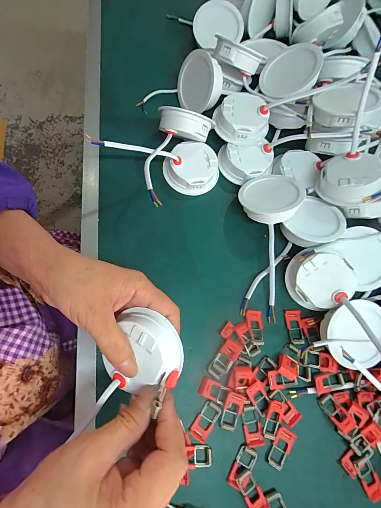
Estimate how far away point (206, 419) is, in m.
0.280
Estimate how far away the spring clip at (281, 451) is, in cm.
28.0
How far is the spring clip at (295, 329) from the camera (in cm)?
31.7
